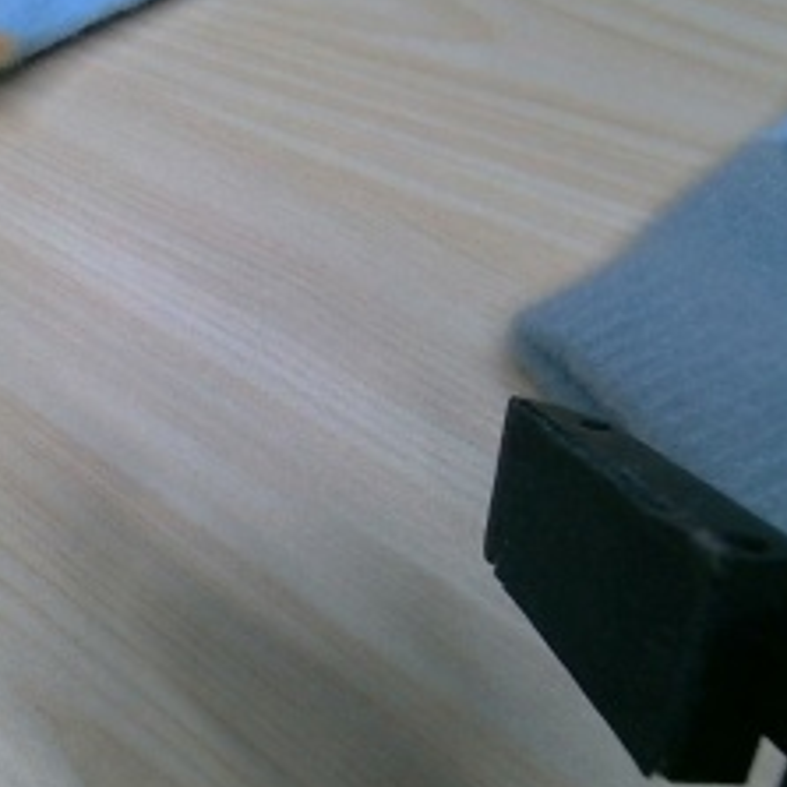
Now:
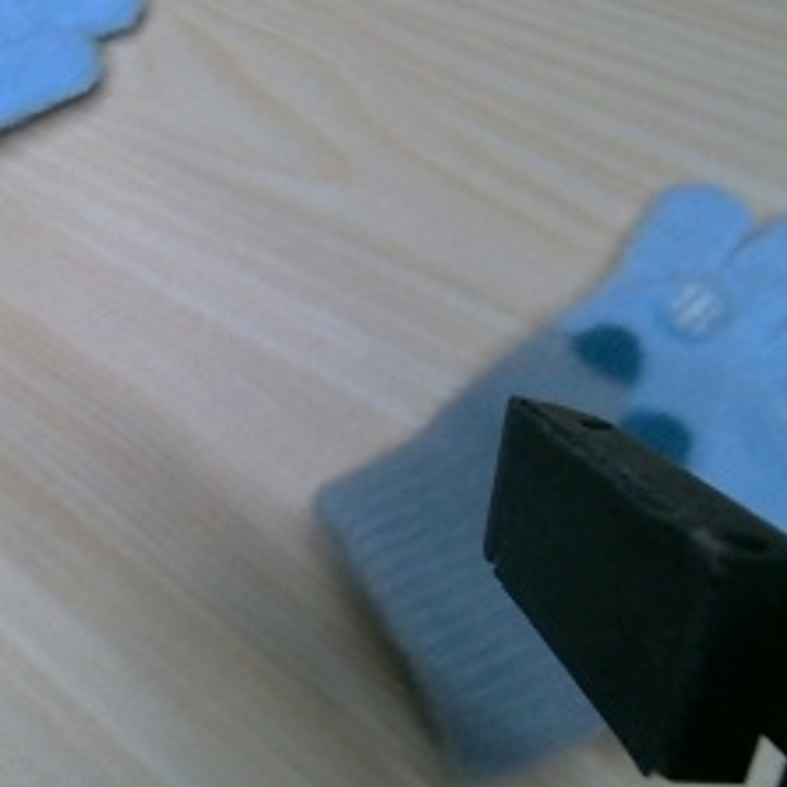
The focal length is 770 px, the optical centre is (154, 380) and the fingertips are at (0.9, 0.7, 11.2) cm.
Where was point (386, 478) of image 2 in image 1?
[600, 289]
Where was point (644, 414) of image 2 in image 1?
out of view
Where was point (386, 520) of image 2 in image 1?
[612, 326]
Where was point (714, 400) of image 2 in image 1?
out of view
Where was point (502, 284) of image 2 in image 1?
[680, 119]
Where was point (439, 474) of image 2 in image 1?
[664, 280]
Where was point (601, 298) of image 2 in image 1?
out of view
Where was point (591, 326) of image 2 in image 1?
out of view
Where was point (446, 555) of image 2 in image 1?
[693, 357]
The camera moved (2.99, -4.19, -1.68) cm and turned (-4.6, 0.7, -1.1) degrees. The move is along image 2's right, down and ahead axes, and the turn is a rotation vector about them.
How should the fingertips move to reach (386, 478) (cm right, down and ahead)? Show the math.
In image 1: (600, 289)
Lens distortion: small
With the camera's turn undone = (600, 289) rotated by (4.6, -0.7, 1.1) degrees = (595, 235)
Shift in y = 235 - 478 = -243 px
Pixels from centre = 235 - 380 = -145 px
Depth = (focal length * move down - pixels from centre * move ahead) / shift = (770 * (-4.19) - (-145) * (-1.68)) / (-243) = (-3226.3 - 243.6) / (-243) = -3469.9 / (-243) = 14.3 cm
Right of the camera = (x - centre x) * depth / focal length = (386 - 154) * 14.3 / 770 = 4.3 cm
Down from the camera = (y - centre y) * depth / focal length = (478 - 380) * 14.3 / 770 = 1.8 cm
Offset = (right, down, depth) - fingertips = (4.3, 1.8, 14.3) - (0.9, 0.7, 11.2) = (3.4, 1.1, 3.1) cm
Between the fingers? no
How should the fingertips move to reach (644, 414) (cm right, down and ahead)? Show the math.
In image 1: out of view, so can't triangulate
Depth by eye ~ 14.0 cm
Right of the camera = (x - centre x) * depth / focal length = (644 - 154) * 14.0 / 770 = 8.9 cm
Down from the camera = (y - centre y) * depth / focal length = (414 - 380) * 14.0 / 770 = 0.6 cm
Offset = (right, down, depth) - fingertips = (8.9, 0.6, 14.0) - (0.9, 0.7, 11.2) = (8.0, -0.1, 2.8) cm
Between the fingers? no
